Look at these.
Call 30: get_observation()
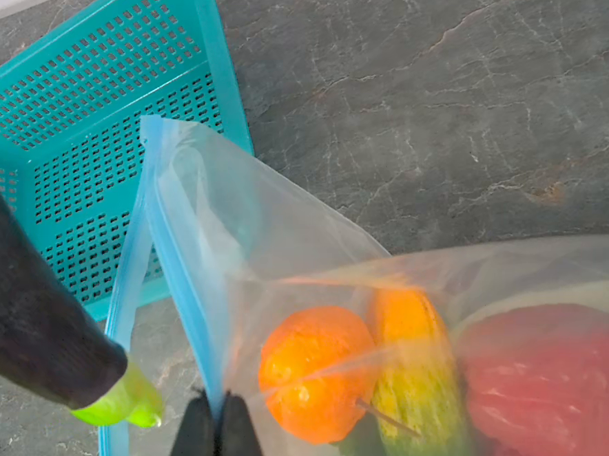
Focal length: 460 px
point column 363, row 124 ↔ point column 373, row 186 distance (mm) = 50
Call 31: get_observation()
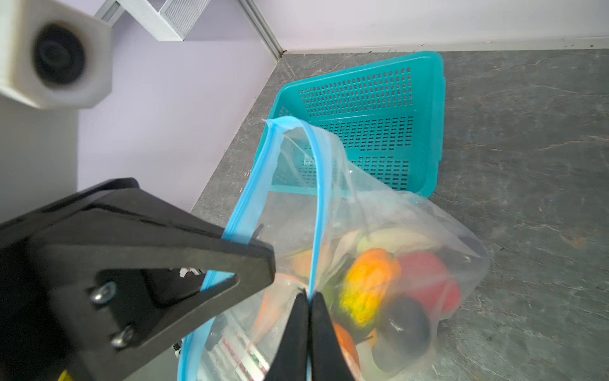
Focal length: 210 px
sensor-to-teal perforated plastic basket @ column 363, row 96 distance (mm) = 472
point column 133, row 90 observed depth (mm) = 552
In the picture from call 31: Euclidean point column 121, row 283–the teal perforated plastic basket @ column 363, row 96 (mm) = 485
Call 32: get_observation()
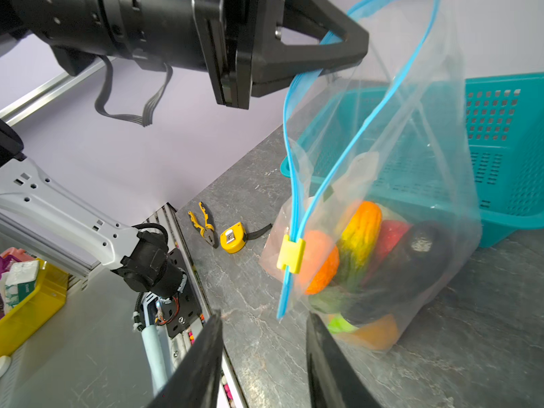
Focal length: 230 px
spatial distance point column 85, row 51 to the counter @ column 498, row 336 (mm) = 451
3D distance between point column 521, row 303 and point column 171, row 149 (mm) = 751
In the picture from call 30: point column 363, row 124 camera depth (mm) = 387
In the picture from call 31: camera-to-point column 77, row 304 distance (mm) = 76
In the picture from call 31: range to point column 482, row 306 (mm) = 298
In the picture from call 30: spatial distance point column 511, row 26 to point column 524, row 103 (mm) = 60
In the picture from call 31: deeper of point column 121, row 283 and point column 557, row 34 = point column 557, row 34
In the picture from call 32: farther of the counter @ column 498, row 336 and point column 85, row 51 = counter @ column 498, row 336
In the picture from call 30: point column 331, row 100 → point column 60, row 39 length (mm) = 258
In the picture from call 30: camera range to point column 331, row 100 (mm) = 400
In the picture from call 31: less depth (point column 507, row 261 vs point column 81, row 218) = point column 81, row 218
